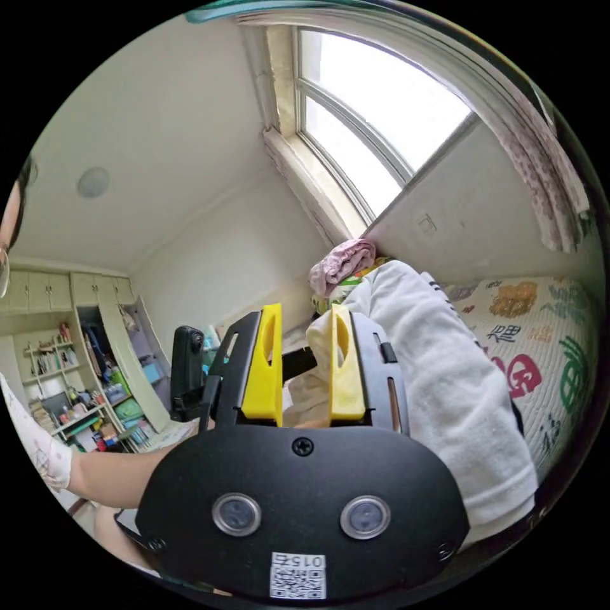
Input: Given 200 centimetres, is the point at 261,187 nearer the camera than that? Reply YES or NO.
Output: NO
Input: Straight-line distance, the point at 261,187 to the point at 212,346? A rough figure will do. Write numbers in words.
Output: three hundred twenty-three centimetres
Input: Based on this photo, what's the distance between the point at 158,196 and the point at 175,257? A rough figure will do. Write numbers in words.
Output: one hundred thirty-four centimetres
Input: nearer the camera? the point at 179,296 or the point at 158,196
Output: the point at 158,196
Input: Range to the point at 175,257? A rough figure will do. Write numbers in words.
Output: three hundred eighteen centimetres
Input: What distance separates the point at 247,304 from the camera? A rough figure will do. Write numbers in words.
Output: three hundred seventeen centimetres
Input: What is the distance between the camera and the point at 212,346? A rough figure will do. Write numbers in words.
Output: two hundred ninety-four centimetres
